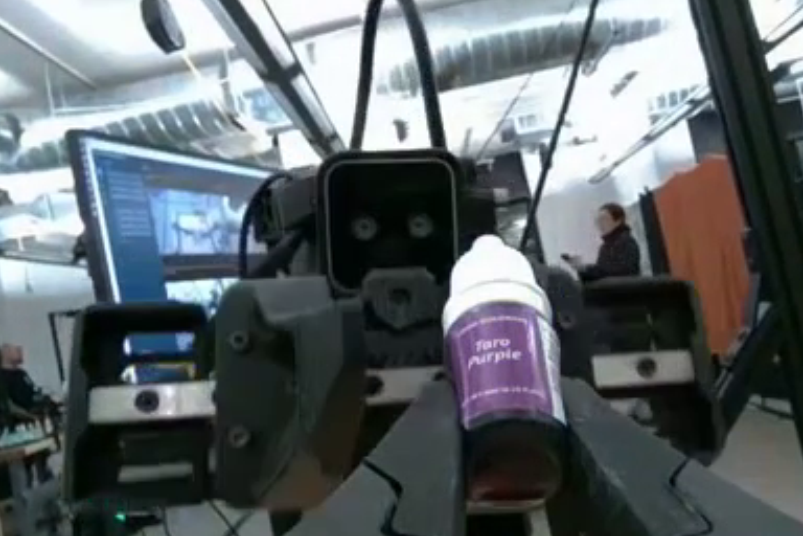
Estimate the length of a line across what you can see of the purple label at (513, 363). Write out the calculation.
Actual size ≈ 1.6 cm
Opposite edges: (452, 370), (556, 359)
Size in the image = √((556 − 452)² + (370 − 359)²) = 105 px
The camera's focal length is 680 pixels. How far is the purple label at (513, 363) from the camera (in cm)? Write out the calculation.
Distance from the camera = focal length × actual size ÷ size in the image = 680 × 1.6 ÷ 105 = 10.4 cm
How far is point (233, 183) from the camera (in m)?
1.31
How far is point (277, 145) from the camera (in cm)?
479.6
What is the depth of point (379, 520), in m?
0.06
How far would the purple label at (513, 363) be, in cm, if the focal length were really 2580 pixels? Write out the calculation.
Distance from the camera = focal length × actual size ÷ size in the image = 2580 × 1.6 ÷ 105 = 39.3 cm
